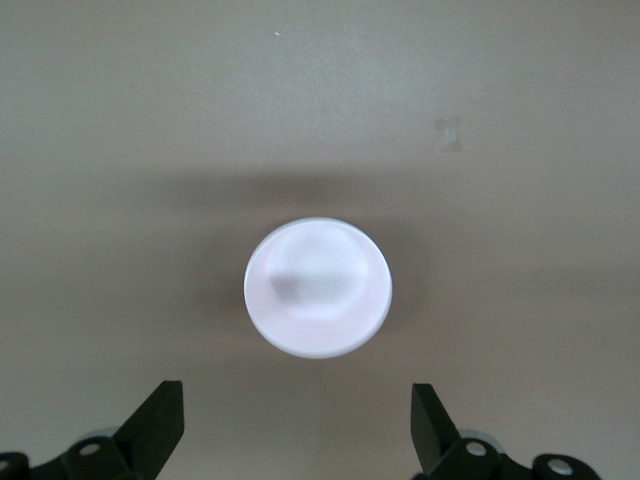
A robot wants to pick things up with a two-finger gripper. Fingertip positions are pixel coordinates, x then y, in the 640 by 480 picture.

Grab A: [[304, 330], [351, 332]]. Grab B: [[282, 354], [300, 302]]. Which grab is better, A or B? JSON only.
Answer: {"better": "B", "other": "too_narrow"}

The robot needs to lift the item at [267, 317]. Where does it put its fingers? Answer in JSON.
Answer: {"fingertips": [[330, 299], [330, 359]]}

